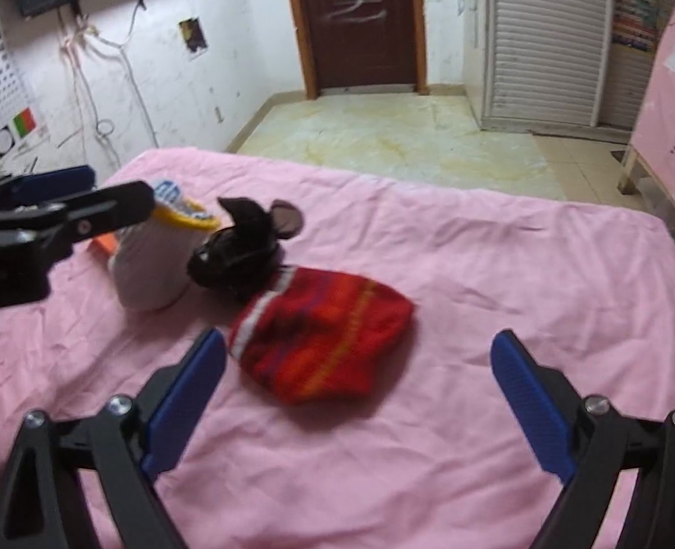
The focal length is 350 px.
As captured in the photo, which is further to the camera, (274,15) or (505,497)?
(274,15)

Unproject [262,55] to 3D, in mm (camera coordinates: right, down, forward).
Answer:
(-577, -1579, 2127)

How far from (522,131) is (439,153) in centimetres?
59.3

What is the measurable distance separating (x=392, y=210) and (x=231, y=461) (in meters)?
0.183

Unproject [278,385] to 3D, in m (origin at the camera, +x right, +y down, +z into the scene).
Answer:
(-0.027, 0.050, 0.149)

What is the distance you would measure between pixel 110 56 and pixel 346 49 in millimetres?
1686

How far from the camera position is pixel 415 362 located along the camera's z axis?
0.526 feet

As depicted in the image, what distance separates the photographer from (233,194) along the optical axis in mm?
276

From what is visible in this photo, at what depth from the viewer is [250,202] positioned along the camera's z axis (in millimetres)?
170

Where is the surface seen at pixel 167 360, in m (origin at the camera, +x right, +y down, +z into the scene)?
(-0.099, 0.051, 0.180)

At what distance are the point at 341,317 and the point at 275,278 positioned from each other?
1.69 inches

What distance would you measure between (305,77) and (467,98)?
116.8 centimetres

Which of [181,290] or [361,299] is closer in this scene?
[361,299]

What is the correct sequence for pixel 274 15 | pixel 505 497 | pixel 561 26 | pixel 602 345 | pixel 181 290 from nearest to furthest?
pixel 505 497 < pixel 602 345 < pixel 181 290 < pixel 561 26 < pixel 274 15

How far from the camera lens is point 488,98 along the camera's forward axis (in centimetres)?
158.4

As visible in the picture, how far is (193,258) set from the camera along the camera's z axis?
0.612ft

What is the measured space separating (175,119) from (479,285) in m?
1.610

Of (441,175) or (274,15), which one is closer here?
(441,175)

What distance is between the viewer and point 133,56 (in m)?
0.998

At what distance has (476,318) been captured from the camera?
0.168 metres

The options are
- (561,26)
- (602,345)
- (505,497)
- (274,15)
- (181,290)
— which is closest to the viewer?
(505,497)

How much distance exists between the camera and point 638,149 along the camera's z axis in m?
1.009

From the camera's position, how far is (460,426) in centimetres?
13.5
